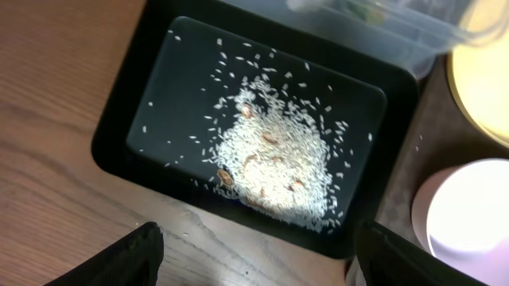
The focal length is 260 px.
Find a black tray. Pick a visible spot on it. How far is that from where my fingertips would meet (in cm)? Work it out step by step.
Where the fingertips would meet: pixel (253, 234), depth: about 9.5 cm
Black tray: pixel (121, 161), depth: about 26.9 cm
Ahead = object depth - fingertip depth = 26.9 - 9.5 = 17.4 cm
Right of the fingertips: about -14.0 cm
Down from the fingertips: about -1.5 cm
Distance = sqrt(ahead^2 + right^2 + down^2) = sqrt(17.4^2 + (-14.0)^2 + (-1.5)^2) = 22.4 cm
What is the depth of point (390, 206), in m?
0.274
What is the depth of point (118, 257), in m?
0.072
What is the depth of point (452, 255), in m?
0.271
